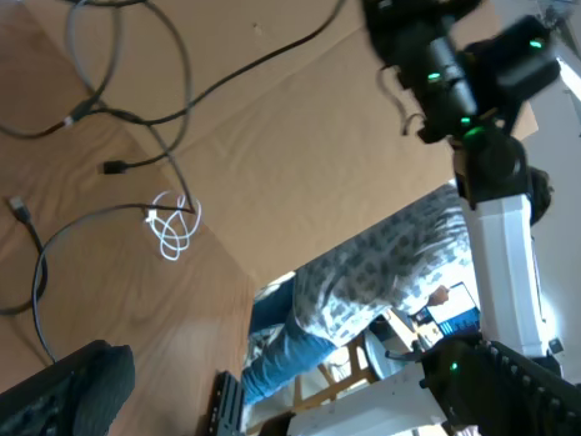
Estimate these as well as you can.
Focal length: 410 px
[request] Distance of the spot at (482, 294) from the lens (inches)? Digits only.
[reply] 17.1
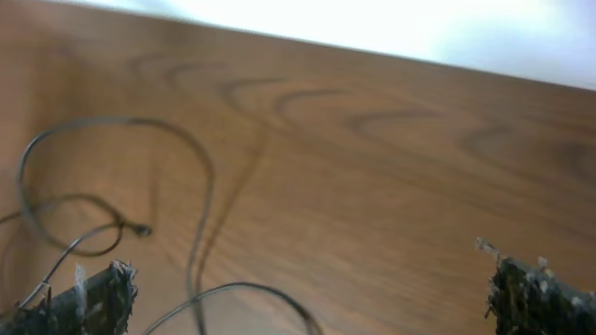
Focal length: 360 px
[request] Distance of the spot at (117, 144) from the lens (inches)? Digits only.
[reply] 21.7
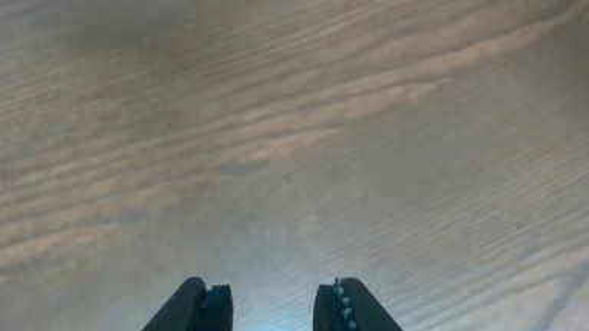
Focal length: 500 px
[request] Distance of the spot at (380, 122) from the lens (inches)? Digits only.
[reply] 16.1
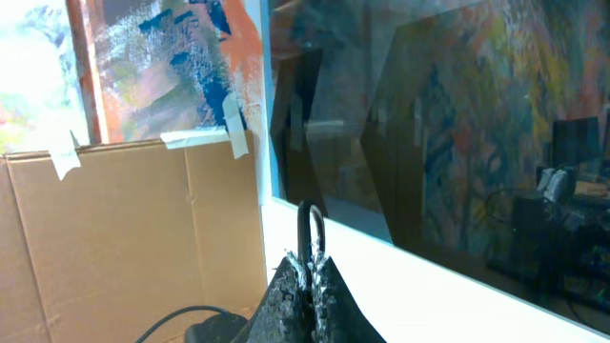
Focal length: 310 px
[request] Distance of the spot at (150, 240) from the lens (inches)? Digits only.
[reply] 33.8
